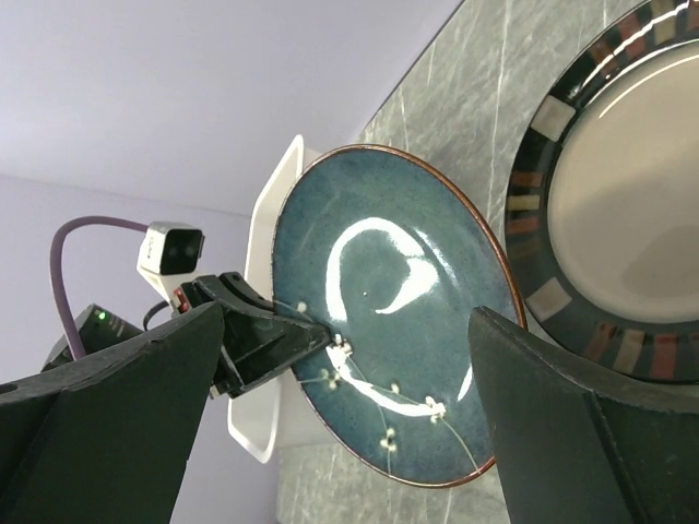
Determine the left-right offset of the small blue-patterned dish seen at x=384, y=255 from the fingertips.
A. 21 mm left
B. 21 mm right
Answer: B.
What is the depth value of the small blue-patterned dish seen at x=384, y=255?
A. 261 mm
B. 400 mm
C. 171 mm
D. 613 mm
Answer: A.
